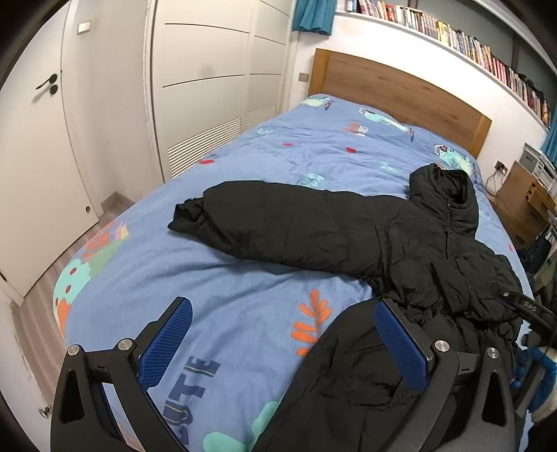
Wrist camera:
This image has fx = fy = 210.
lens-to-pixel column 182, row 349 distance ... 24.1cm
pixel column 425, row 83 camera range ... 105.2cm
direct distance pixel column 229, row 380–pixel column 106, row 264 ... 29.8cm
